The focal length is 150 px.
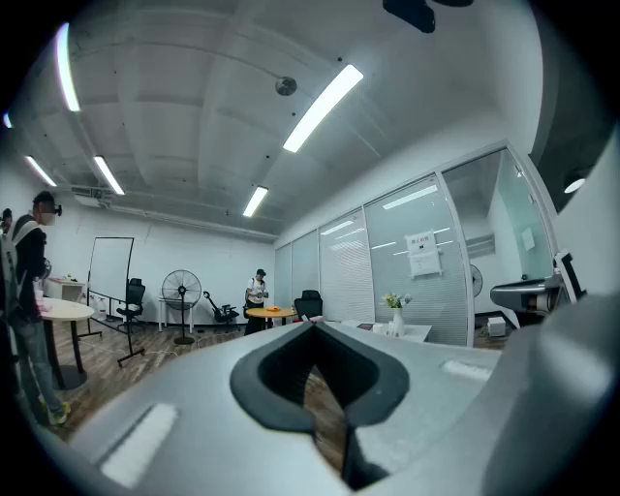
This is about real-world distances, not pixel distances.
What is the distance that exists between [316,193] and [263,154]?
135.9 cm

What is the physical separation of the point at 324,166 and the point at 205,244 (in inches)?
140.54

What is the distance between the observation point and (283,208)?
13.936 ft

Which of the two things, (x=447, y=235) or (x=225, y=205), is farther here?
(x=225, y=205)

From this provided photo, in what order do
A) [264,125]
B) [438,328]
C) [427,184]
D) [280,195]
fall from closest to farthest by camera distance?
[438,328], [427,184], [264,125], [280,195]

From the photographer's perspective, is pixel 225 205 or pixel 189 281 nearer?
pixel 189 281

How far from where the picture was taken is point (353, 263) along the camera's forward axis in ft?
6.889

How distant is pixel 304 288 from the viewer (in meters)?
2.979

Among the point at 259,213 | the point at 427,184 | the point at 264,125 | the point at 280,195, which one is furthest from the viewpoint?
the point at 259,213

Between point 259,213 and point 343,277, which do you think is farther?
point 259,213

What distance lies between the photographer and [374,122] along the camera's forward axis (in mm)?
1400

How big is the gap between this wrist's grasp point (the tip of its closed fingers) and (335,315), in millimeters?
2364

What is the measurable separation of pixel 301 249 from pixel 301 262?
28.5cm

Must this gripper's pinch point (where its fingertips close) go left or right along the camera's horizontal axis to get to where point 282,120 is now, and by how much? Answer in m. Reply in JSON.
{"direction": "left", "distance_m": 0.486}

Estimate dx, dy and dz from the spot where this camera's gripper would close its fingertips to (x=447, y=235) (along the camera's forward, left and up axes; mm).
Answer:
(1056, -1353, 194)

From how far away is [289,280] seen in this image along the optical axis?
11.549 ft

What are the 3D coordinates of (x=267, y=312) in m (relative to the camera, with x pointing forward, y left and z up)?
(2.323, 0.755, -1.070)

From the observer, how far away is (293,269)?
11.325 ft

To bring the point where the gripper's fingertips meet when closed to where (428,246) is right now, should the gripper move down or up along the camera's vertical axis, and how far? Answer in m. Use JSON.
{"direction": "up", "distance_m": 0.087}

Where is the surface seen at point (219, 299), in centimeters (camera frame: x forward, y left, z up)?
(337.4, 244.7, -132.5)

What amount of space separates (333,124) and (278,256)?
3457 millimetres

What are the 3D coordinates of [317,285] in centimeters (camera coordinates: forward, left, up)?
(267.2, -9.3, -66.3)

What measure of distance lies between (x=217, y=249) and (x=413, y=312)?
4.415 m

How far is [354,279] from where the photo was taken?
2046mm

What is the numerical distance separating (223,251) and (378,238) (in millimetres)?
3853

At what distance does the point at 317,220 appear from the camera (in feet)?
9.525

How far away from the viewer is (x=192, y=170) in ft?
8.267
